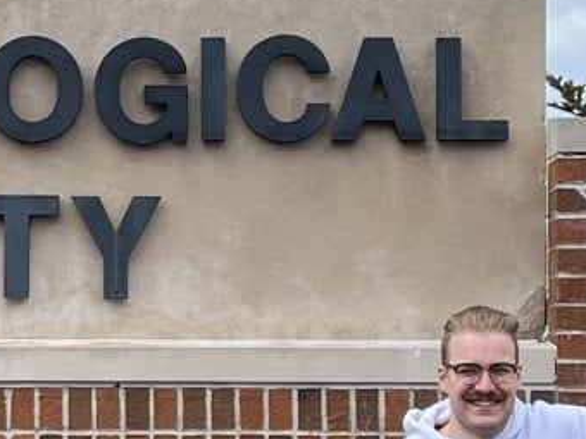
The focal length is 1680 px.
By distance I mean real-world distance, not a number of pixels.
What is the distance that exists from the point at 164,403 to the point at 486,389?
5.35ft

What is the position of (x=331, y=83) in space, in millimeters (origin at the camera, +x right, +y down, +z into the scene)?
(129, -462, 5740)

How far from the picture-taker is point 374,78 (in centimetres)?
572

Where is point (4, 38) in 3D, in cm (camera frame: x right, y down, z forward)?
(-98, -62, 565)

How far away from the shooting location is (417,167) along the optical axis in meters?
5.75

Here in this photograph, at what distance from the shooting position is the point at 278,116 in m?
5.70

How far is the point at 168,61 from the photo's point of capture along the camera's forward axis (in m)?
5.67

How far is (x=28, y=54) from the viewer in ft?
18.5

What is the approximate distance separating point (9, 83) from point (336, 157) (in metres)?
1.14

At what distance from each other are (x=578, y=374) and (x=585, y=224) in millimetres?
500

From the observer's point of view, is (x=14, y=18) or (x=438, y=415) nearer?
(x=438, y=415)

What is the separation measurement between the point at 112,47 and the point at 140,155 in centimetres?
38

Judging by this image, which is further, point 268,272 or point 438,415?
point 268,272

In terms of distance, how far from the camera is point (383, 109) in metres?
5.71

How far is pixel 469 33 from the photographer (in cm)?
579

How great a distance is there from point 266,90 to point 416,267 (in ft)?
2.57

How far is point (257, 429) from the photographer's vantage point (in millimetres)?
5556

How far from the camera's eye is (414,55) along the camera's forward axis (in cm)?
578

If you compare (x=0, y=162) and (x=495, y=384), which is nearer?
(x=495, y=384)

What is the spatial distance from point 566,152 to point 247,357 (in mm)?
1271

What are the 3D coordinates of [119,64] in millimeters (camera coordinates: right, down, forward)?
(-585, -526, 5650)
